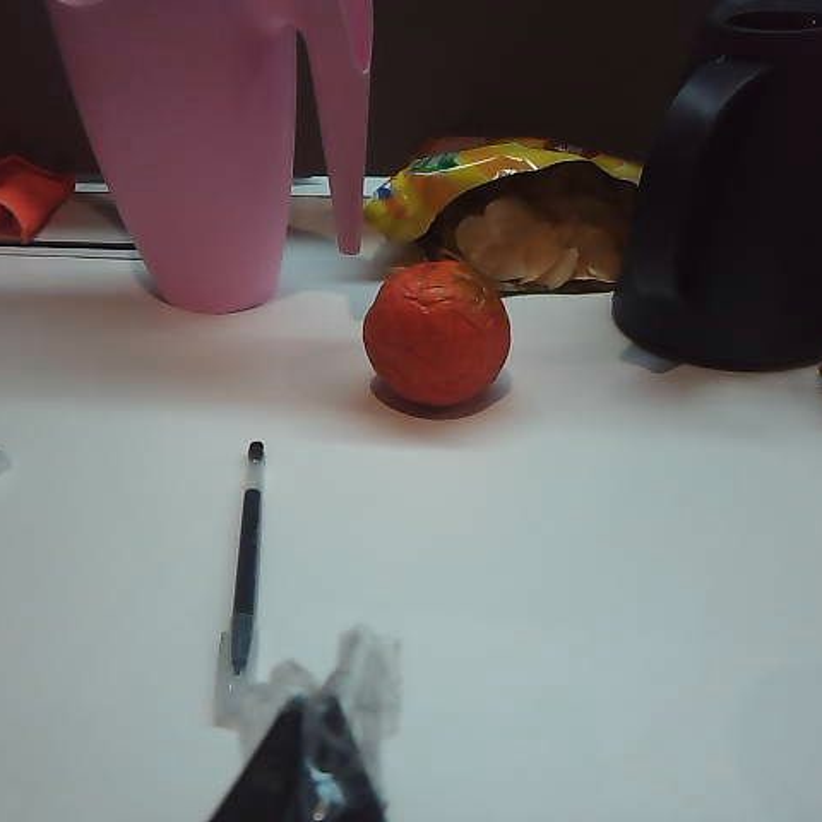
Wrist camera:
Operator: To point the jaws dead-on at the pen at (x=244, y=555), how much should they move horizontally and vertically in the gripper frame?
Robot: left: 2.0 in / down: 5.1 in
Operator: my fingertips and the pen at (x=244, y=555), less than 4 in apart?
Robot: no
